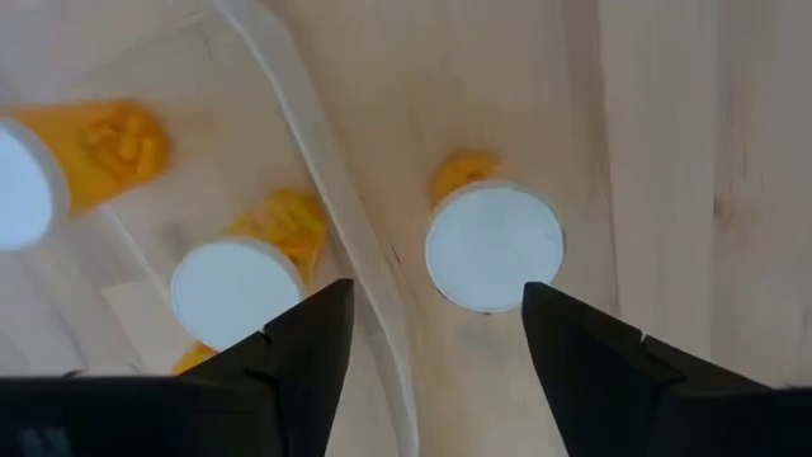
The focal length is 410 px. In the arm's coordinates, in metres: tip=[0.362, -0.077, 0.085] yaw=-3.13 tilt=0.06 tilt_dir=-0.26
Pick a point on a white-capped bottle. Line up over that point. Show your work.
White-capped bottle: at (494, 245)
Spot straight below the gripper: (445, 262)
Gap right in the image ≈ 0.015 m
Gap up in the image ≈ 0.006 m
Image right, in the arm's axes = (cos(yaw), sin(yaw)) = (cos(-3.13), sin(-3.13)) = (-1.000, -0.012)
Image up, in the arm's axes = (-sin(yaw), cos(yaw)) = (0.012, -1.000)
Move = gap right × image right + gap up × image up = 0.015 × (-1.000, -0.012) + 0.006 × (0.012, -1.000) = (-0.015, -0.006) m
Target = tip + move = (0.362, -0.077) + (-0.015, -0.006) = (0.347, -0.083) m
Distance to move = √((-0.015)² + (-0.006)²) = 0.016 m
Already lined up (within 0.02 m)? 0.016 < 0.02, so yes
